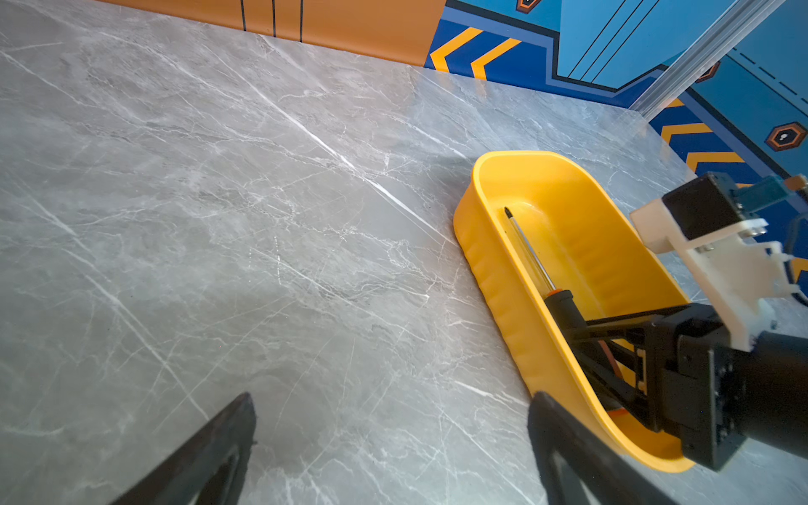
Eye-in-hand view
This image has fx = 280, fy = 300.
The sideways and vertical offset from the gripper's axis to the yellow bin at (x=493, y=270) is 84 millimetres to the right and 36 millimetres down.
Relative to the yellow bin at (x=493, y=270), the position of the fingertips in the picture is lower.
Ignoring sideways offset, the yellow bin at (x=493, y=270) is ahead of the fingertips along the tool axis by 145 millimetres.
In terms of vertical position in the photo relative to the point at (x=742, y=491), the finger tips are further up.
